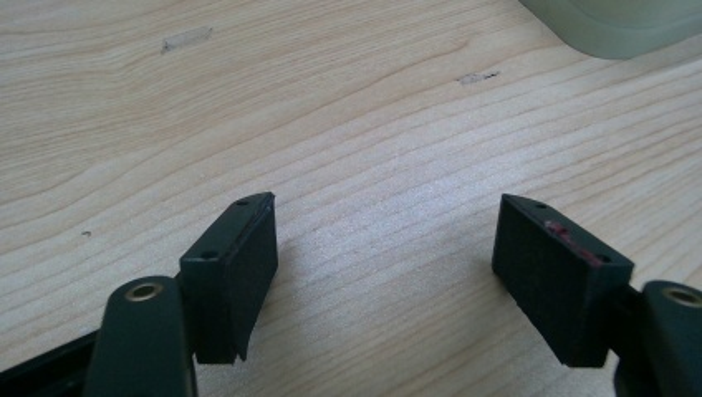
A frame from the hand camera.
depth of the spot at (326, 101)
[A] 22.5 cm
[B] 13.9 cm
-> B
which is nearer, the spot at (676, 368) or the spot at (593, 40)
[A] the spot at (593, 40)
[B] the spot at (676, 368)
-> B
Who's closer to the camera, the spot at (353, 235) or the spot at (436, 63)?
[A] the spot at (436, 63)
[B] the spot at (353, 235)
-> B
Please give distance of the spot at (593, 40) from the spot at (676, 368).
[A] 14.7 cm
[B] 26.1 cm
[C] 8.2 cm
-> A
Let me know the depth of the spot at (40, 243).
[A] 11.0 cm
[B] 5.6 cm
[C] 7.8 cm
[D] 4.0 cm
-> A
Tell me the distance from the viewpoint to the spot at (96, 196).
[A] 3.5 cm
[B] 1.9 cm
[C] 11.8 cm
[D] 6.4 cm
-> C
